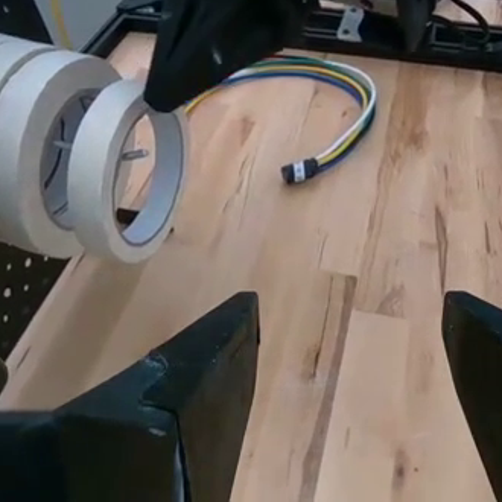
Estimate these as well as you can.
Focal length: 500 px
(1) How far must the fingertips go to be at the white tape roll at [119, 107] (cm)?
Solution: About 19.0 cm straight-line.
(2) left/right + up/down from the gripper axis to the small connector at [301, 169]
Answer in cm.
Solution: The gripper should go 2.1 cm left and 4.8 cm down.
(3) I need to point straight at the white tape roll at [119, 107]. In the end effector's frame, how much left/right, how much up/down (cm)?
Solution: It's 10.6 cm left and 3.1 cm up.
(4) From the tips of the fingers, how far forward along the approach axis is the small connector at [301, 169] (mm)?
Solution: Approx. 366 mm.
